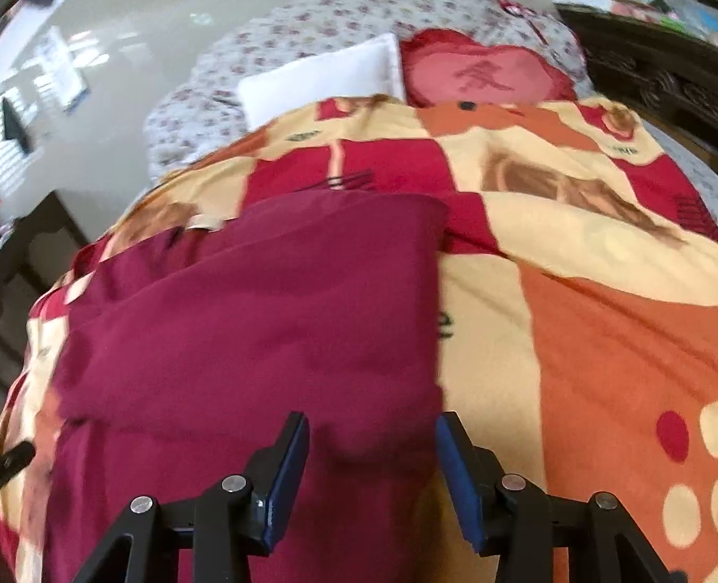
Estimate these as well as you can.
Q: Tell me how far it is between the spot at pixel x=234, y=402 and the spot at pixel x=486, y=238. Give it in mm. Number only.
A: 189
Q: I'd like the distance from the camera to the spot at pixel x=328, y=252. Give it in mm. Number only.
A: 184
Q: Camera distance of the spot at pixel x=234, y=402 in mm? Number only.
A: 166
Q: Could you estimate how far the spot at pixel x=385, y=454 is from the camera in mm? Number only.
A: 134
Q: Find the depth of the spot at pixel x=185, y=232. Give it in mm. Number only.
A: 294
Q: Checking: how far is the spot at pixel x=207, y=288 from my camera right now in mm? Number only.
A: 209
